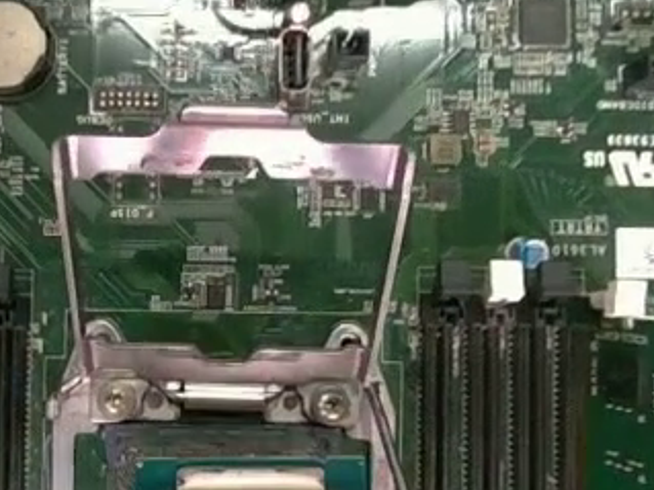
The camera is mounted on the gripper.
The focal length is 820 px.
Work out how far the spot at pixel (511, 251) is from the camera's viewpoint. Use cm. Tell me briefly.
Maybe 19.0 centimeters.
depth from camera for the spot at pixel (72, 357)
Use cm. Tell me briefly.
Approximately 17.6 centimeters.
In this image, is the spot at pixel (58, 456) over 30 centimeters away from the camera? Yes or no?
No
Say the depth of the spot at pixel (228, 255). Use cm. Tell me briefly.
Looks like 18.2 centimeters.
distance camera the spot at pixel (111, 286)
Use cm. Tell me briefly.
Somewhere near 17.9 centimeters.
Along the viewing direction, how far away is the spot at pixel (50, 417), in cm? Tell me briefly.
Depth: 17.3 centimeters.
